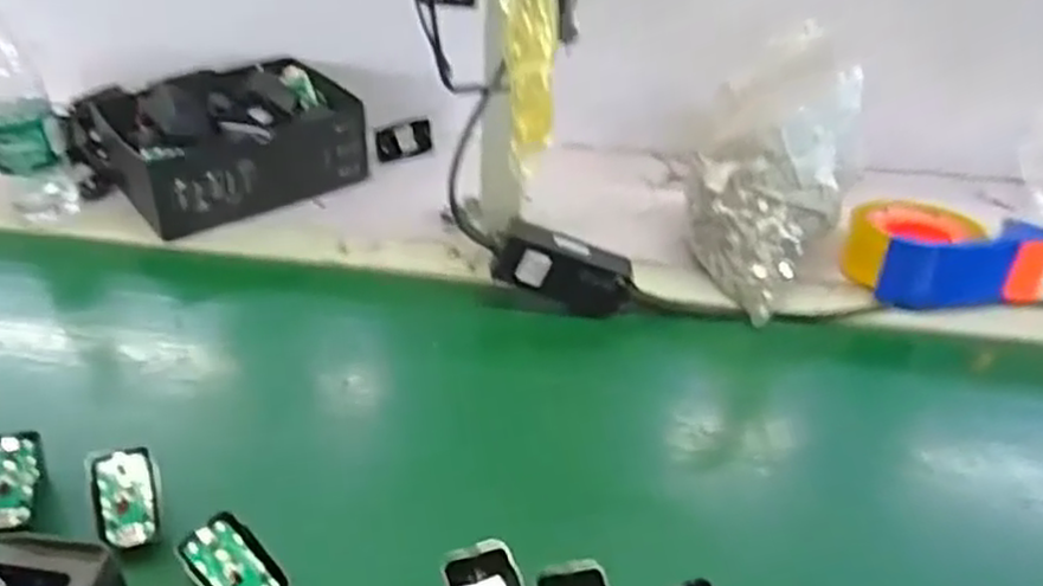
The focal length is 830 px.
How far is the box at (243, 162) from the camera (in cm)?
90.1
